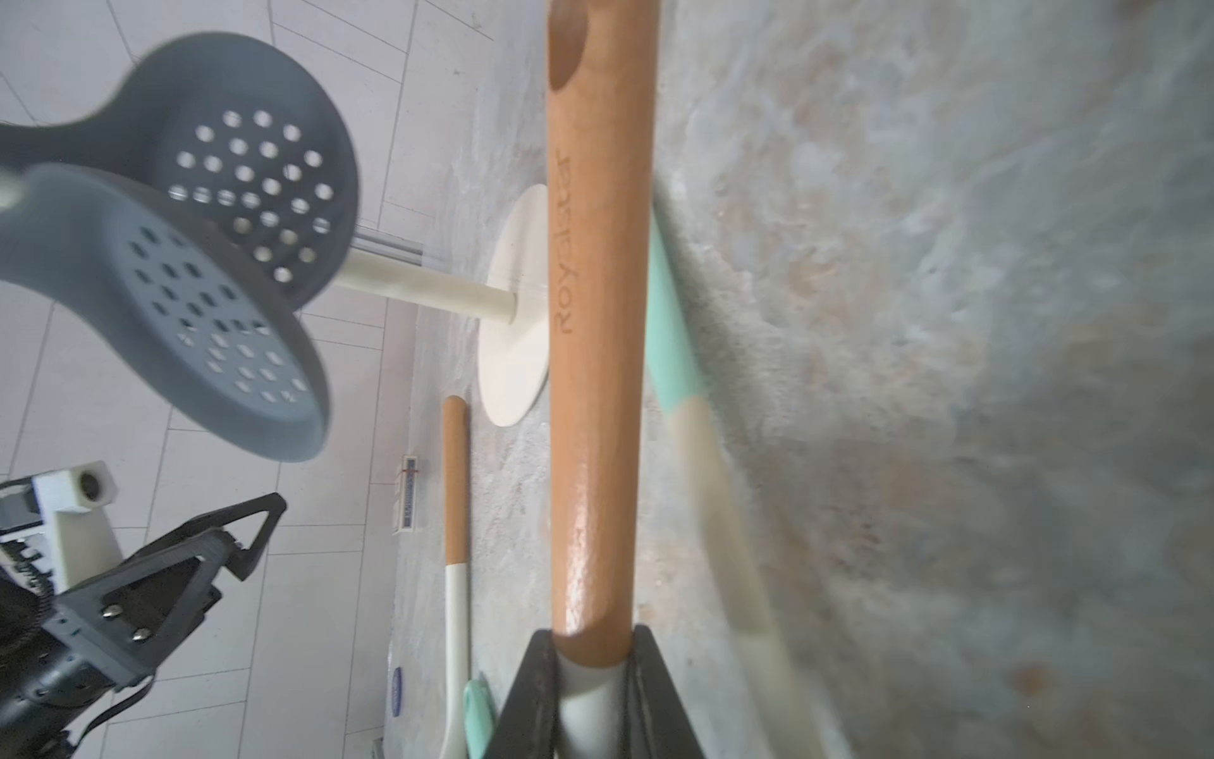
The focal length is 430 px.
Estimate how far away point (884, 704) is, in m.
0.085
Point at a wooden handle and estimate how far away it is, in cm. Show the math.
Location: (596, 248)
Endpoints: (550, 332), (644, 333)
Size in the image = √((644 − 550)² + (333 − 332)²) = 94 px
True size ≈ 1.5 cm
Distance from the camera = focal length × true size ÷ size in the image = 430 × 1.5 ÷ 94 = 6.9 cm
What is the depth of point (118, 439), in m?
0.566
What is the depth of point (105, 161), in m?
0.160
